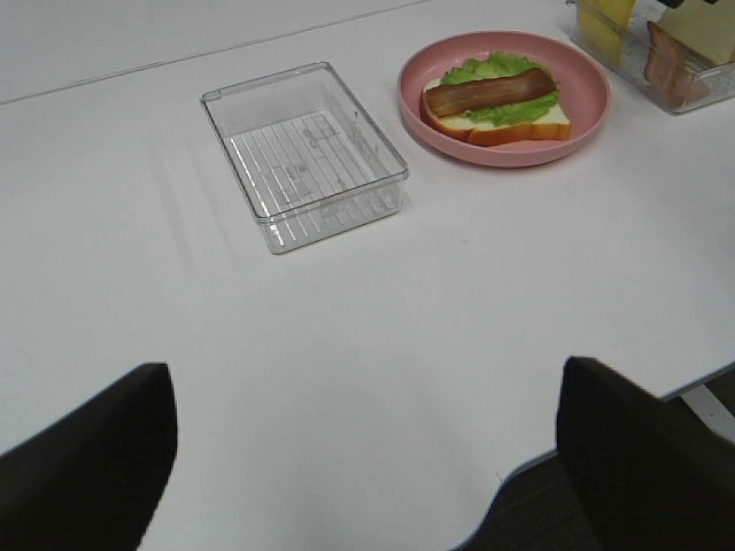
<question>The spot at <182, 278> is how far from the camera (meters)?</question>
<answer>0.458 m from the camera.</answer>
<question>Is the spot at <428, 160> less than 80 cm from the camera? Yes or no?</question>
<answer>yes</answer>
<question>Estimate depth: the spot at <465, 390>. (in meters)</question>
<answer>The spot at <465, 390> sits about 0.386 m away.</answer>
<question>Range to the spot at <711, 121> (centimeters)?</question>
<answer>The spot at <711, 121> sits about 57.2 cm away.</answer>
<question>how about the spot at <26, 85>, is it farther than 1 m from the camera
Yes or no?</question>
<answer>no</answer>
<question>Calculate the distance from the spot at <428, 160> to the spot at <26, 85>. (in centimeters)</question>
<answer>Straight line: 46.8 cm.</answer>
